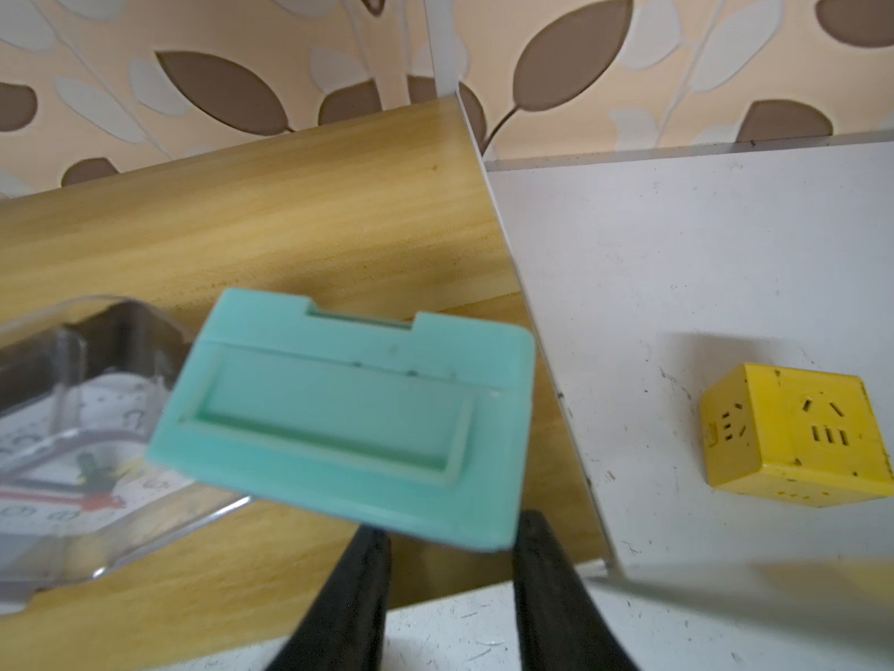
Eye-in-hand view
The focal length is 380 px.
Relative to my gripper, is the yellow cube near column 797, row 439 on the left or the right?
right
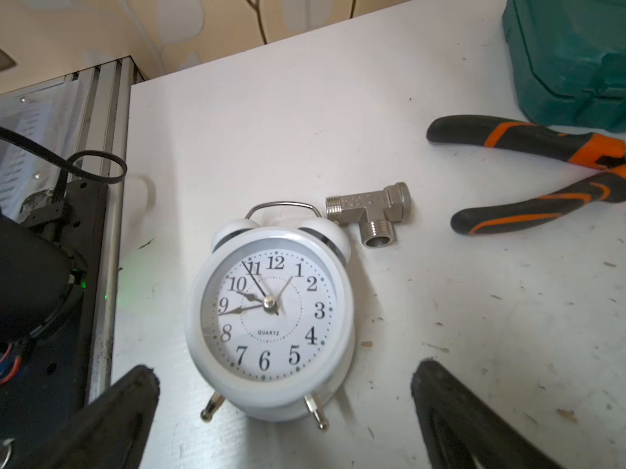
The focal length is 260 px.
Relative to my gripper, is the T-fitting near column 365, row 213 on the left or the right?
right
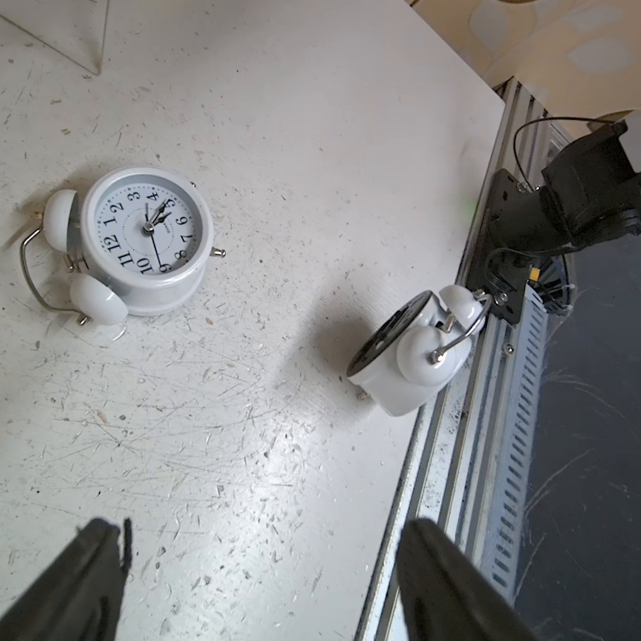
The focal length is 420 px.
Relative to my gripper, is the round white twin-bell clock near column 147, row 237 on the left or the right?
left
